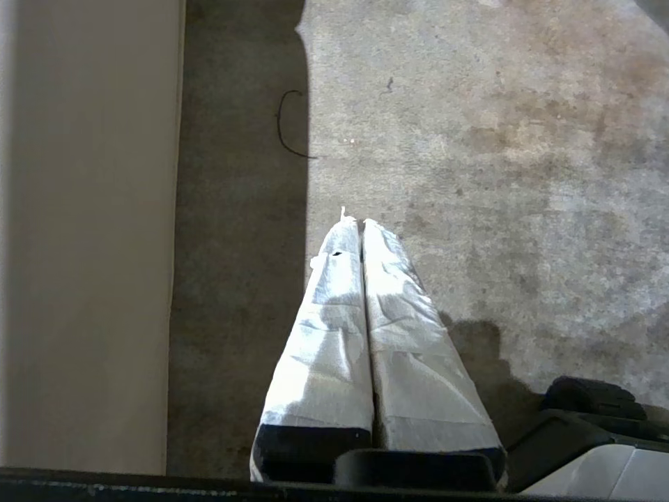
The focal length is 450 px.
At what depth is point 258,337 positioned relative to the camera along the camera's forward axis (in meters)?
0.598

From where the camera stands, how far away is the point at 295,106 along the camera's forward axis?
60.3 cm

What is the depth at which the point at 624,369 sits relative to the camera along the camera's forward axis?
0.616 meters

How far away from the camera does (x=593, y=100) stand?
616 mm

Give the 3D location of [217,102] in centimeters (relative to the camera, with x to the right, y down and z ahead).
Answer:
(-15.6, -19.7, 59.8)

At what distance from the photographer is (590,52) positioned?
0.616m

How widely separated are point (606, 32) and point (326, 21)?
1.225ft

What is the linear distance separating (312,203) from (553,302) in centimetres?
34.9

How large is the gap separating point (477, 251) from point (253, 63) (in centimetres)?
39.1

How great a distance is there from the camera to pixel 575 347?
61.4cm

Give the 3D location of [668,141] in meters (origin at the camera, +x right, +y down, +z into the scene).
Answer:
(0.444, -0.145, 0.618)

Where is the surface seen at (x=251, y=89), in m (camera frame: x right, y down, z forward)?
(-0.111, -0.215, 0.601)

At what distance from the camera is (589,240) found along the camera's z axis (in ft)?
2.016

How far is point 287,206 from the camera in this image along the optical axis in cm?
60.1

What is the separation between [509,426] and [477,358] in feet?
0.329

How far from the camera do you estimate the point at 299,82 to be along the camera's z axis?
60.4 centimetres

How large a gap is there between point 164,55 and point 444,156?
0.371 m

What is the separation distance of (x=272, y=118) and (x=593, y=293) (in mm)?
488
